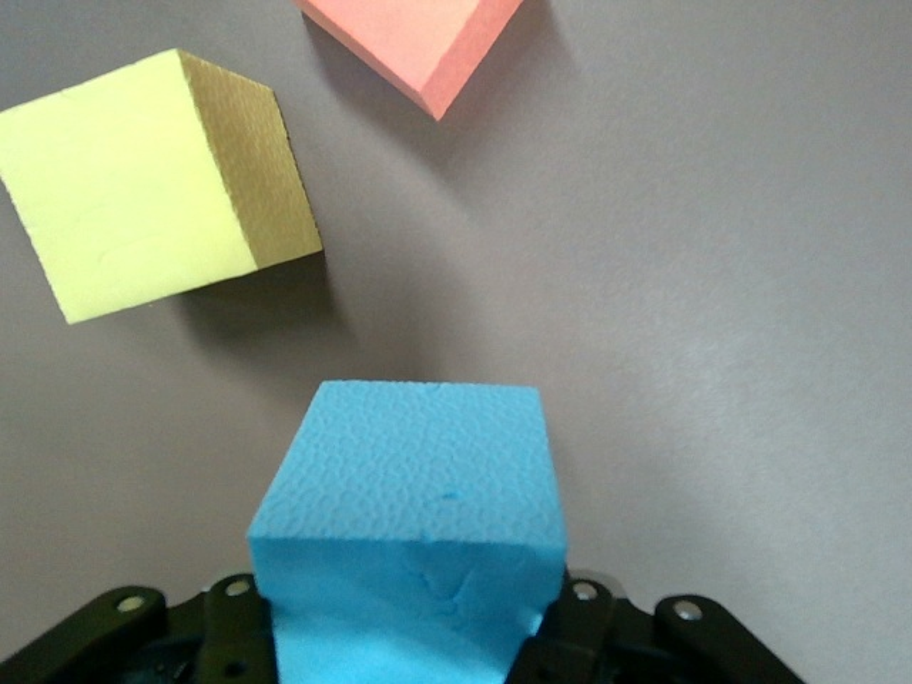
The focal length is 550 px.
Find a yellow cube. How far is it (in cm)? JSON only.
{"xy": [150, 180], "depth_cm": 15.0}
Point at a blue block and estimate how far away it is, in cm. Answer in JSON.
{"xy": [411, 549], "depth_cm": 10.0}
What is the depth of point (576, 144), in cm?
19.7
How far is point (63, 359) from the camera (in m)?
0.23
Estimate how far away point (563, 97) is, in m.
0.19
